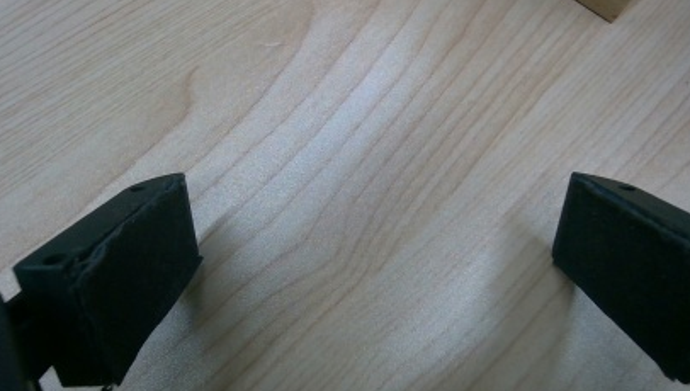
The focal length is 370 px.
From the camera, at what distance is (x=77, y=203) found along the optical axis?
0.100m

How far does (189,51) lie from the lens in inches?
4.77

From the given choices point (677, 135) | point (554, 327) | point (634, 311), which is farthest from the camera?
point (677, 135)

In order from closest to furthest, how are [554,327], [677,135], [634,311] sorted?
[634,311], [554,327], [677,135]

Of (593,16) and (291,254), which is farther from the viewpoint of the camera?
(593,16)

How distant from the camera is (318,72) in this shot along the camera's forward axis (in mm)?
118

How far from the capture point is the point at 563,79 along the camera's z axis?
116 mm

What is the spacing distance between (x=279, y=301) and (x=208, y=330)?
0.018 meters

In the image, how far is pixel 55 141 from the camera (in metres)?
0.108

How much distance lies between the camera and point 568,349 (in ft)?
0.280

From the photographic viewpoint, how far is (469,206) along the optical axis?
0.100 metres

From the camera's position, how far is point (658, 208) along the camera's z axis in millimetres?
66

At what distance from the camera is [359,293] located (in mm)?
91

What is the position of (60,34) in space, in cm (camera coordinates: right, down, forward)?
(-9.5, -5.4, 12.4)

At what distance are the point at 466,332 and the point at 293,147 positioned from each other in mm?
67

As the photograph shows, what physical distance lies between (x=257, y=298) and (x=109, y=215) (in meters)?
0.039

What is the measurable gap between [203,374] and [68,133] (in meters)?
0.081

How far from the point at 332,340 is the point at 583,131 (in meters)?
0.094

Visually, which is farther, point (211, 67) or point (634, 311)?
point (211, 67)

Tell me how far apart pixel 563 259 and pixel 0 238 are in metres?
0.144

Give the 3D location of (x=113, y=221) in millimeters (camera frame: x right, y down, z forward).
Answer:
(-40, 5, 63)

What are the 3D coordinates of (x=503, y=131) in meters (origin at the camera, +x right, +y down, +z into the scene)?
(0.047, -0.019, 0.109)
